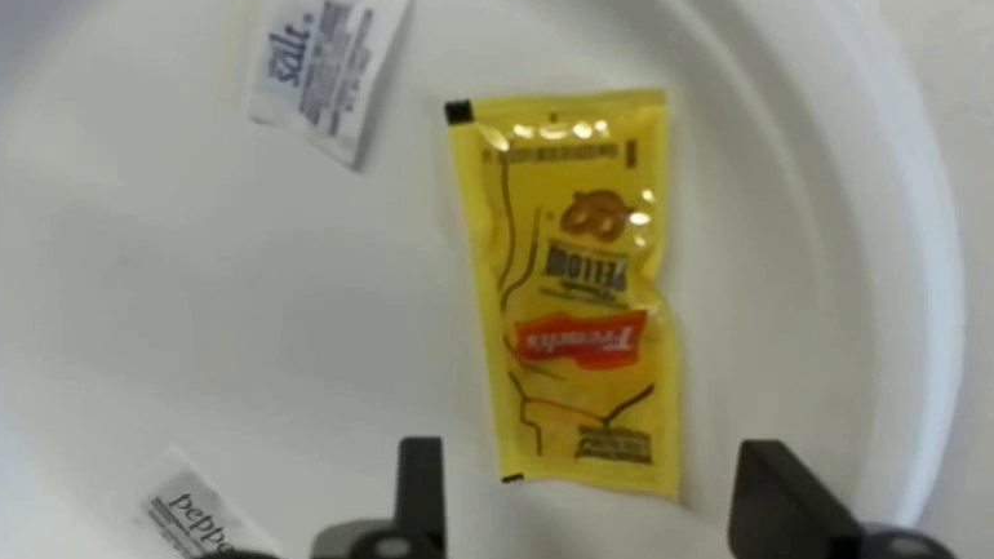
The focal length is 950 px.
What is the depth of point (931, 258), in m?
0.15
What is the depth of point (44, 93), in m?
0.18
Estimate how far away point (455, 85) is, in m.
0.17
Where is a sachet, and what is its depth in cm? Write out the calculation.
Pixel: (575, 291)
Edge pixels: (477, 306), (662, 295)
Span in the image = √((662 - 477)² + (306 - 295)²) = 185 px
True span ≈ 3.4 cm
Distance = focal length × true span / span in the image = 950 × 3.4 / 185 = 17.5 cm
